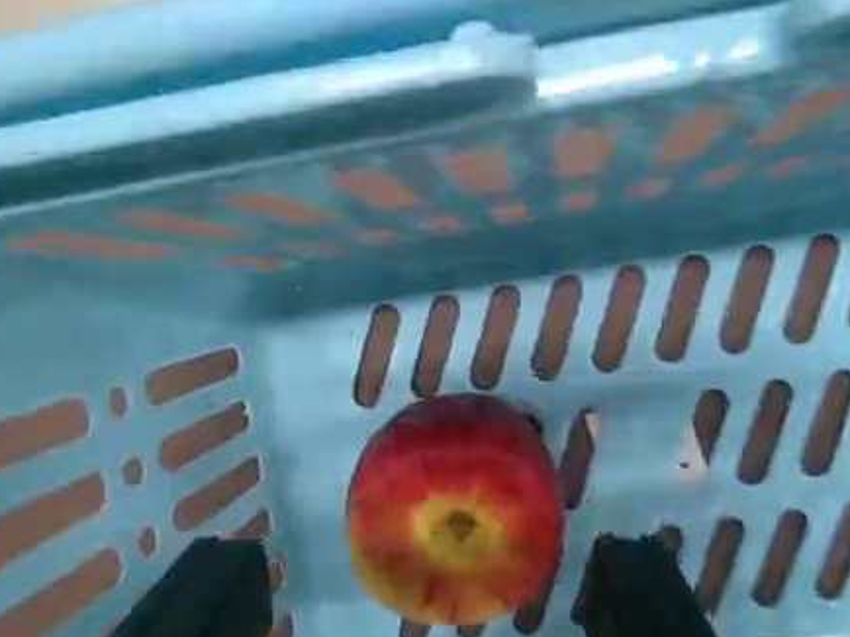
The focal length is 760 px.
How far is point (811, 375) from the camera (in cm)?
25.8
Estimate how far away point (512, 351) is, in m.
0.267
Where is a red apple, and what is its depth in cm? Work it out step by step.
Position in the image: (451, 502)
Opposite edges: (455, 396), (455, 624)
Size in the image = 624 − 396 = 228 px
Actual size ≈ 6.8 cm
Distance = focal length × actual size ÷ size in the image = 760 × 6.8 ÷ 228 = 22.7 cm
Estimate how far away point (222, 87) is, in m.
0.091
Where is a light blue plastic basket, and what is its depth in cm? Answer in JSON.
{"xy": [770, 224], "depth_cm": 25.4}
